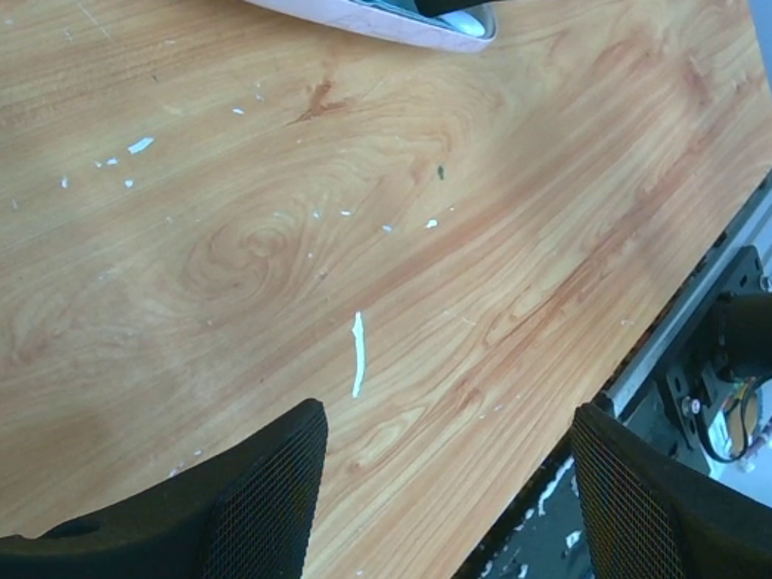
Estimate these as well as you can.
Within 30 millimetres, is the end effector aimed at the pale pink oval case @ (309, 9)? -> No
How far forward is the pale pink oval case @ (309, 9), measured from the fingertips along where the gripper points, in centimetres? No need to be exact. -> Around 15 centimetres
